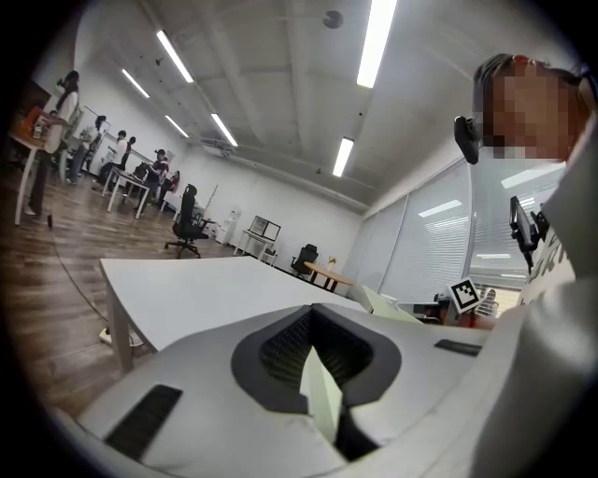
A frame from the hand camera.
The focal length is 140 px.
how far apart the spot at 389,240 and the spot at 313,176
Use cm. That's roughly 335.1 cm.
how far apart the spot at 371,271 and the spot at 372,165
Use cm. That's roughly 284.5 cm.
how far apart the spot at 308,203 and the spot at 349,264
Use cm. That's roughly 229.2 cm.
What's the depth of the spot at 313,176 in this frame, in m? 4.513 m or so.
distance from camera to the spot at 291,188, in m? Its depth is about 4.558 m.
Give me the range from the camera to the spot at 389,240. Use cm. That's 212.0 cm.
